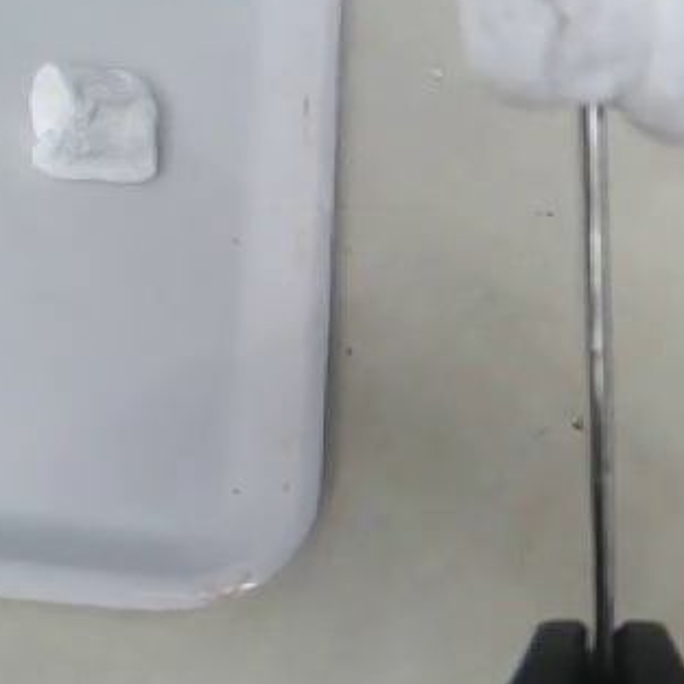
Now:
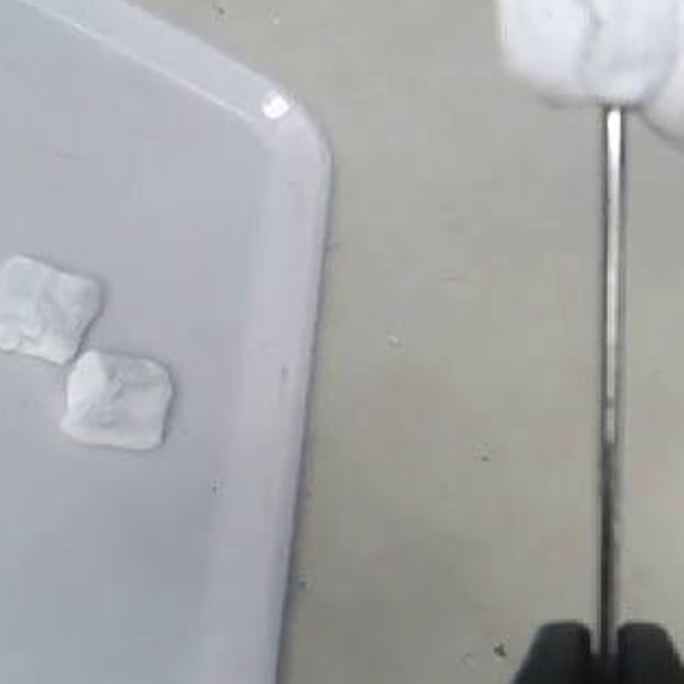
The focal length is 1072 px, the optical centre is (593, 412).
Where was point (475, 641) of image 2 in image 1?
[551, 415]
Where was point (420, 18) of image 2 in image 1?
out of view
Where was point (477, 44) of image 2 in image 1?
out of view
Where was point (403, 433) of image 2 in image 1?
[453, 182]
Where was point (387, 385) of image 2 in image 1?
[431, 126]
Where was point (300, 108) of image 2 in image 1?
out of view
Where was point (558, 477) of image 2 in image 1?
[635, 234]
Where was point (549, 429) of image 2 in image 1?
[622, 180]
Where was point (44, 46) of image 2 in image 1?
out of view
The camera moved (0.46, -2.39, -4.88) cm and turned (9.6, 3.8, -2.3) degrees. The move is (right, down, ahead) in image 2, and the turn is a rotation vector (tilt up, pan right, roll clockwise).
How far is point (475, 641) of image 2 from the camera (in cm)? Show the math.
Same point in image 1: (551, 415)
Lens distortion: small
Corrected for the turn = (551, 415) rotated by (-9.6, -3.8, 2.3) degrees = (474, 594)
Shift in y = 594 - 641 = -47 px
Pixels from centre = 594 - 412 = 182 px
Depth = (focal length · move down - pixels from centre · move ahead) / shift = (1072 · (-2.39) - 182 · (-4.88)) / (-47) = (-2562.08 - (-888.16)) / (-47) = -1673.92 / (-47) = 35.6 cm
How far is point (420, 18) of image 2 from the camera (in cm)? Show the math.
Same point in image 1: out of view, so can't triangulate
Depth by eye ≈ 49.5 cm
